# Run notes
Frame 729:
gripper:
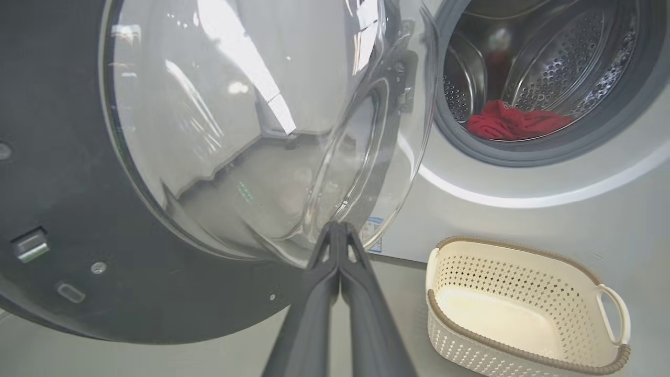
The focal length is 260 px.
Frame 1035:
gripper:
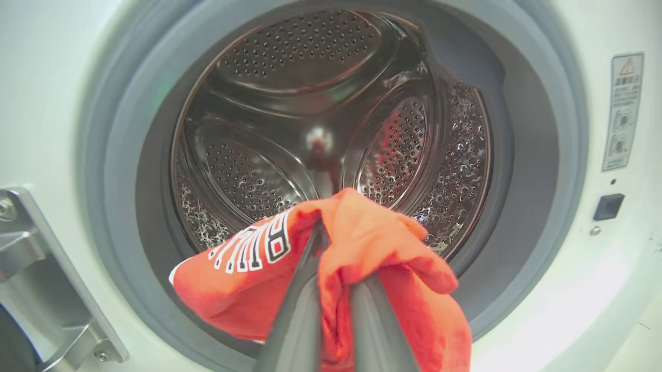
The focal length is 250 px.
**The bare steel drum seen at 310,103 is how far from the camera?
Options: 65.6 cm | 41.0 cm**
41.0 cm

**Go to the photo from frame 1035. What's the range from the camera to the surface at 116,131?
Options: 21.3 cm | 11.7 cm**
11.7 cm

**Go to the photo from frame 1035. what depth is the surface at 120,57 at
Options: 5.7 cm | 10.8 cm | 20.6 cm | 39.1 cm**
10.8 cm

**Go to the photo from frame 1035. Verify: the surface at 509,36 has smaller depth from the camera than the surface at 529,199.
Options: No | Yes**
Yes

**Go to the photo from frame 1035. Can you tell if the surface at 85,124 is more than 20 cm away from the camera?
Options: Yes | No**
No

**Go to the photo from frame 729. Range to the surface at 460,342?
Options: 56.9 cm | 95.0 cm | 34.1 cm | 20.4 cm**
34.1 cm

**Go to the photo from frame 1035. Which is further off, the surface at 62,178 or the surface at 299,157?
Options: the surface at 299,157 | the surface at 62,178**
the surface at 299,157

